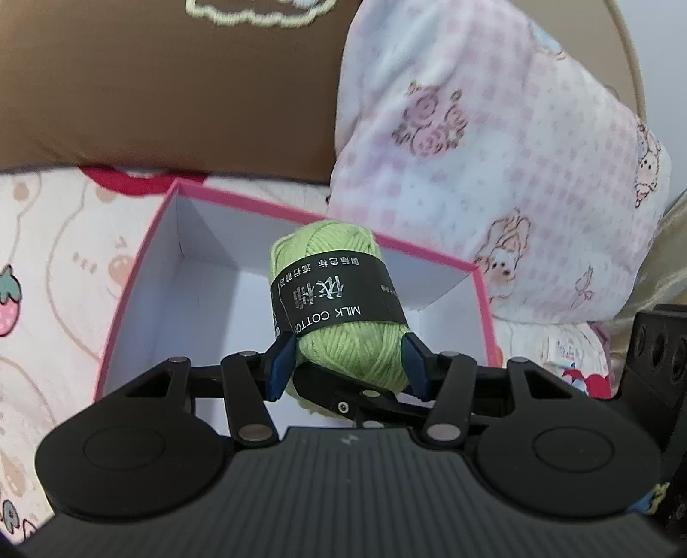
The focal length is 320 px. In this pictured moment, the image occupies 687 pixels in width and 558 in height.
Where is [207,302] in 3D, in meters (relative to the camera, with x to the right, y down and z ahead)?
(-0.133, 0.036, 0.286)

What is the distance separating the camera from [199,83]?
0.26 m

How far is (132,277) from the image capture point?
0.561 feet

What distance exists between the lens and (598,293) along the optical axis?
42.3 cm

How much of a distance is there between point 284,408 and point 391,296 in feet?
0.56

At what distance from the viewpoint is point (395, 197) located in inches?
11.97

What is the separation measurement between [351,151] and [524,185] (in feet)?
0.68

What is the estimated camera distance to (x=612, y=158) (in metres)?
0.32

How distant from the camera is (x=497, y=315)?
40.9cm

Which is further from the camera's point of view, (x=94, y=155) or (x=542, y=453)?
(x=94, y=155)

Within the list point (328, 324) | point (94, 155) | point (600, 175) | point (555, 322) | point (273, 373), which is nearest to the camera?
point (273, 373)

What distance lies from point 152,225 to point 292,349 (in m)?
0.14

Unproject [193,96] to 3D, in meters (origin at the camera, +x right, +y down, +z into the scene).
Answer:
(-0.155, -0.170, 0.264)

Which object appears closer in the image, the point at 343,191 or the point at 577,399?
the point at 577,399

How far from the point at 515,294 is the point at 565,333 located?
19.8 cm

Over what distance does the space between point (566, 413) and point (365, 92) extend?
299mm

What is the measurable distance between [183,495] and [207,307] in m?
0.27

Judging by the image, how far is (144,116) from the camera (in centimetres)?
26.2

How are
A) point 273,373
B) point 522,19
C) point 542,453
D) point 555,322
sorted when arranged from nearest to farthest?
point 542,453 → point 273,373 → point 522,19 → point 555,322

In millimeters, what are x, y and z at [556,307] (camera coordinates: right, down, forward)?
(332, 68, 428)

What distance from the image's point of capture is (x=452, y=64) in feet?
0.79

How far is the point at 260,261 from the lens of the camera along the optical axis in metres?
0.30

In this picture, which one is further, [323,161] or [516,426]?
[323,161]
